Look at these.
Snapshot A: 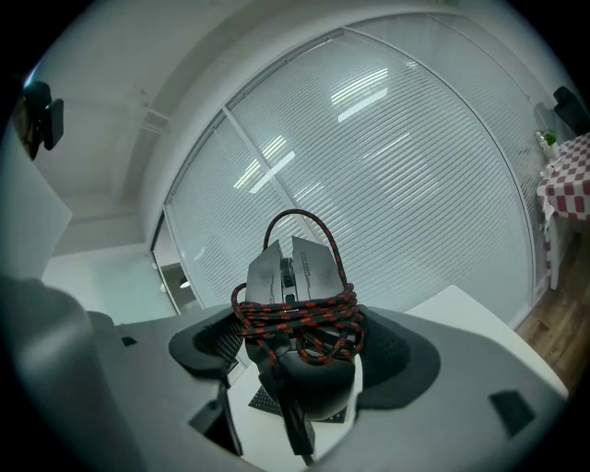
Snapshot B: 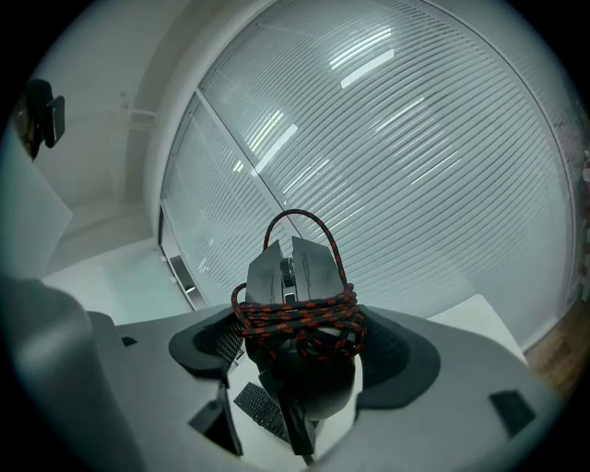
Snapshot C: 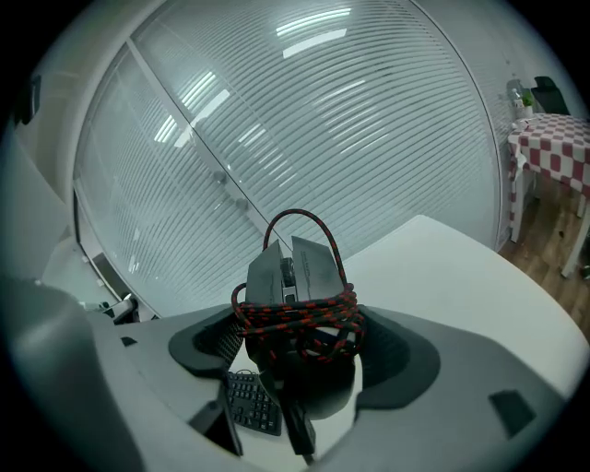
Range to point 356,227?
around 442 mm
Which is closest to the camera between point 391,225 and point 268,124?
point 268,124
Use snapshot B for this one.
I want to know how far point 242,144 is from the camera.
around 543 mm
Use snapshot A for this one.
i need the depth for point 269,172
around 732 mm
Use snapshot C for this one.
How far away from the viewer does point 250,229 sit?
around 455 mm
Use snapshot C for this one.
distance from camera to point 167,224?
around 443 mm
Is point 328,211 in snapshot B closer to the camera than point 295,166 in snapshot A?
yep
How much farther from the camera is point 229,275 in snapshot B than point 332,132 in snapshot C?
479 mm
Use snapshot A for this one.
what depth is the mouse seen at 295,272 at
around 105 mm
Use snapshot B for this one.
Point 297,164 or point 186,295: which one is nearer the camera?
point 297,164
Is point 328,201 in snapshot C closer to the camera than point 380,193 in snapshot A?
yep
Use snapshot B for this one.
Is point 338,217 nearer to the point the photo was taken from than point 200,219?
yep
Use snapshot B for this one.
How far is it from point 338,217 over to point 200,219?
around 878 mm
